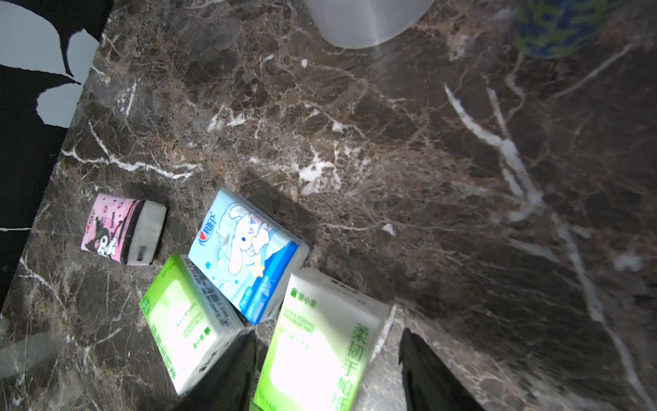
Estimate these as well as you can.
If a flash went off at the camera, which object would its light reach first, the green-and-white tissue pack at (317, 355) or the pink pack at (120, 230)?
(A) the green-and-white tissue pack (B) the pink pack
(A)
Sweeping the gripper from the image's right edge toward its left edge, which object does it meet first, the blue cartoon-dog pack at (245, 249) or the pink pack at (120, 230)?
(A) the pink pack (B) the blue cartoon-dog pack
(B)
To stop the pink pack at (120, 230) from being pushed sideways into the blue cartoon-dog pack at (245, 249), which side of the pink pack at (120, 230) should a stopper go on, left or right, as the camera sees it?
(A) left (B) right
(B)
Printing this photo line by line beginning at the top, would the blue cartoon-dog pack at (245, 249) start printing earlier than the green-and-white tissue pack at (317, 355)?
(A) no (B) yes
(B)
